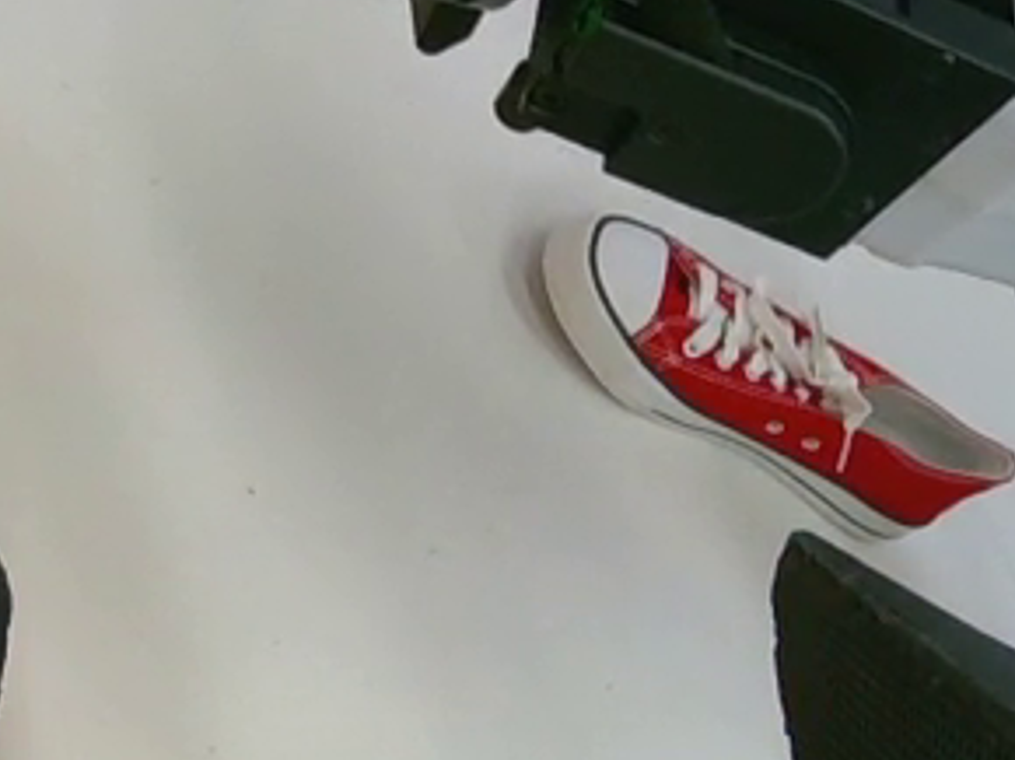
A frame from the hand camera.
Query: What's the minimum gripper opening that fits around the sneaker at (687,341) in m?
Result: 0.069
Query: Report the depth value at the sneaker at (687,341). (Unit: m)
Result: 0.627
Query: How far does the sneaker at (687,341) extend at its longest in m?
Result: 0.235
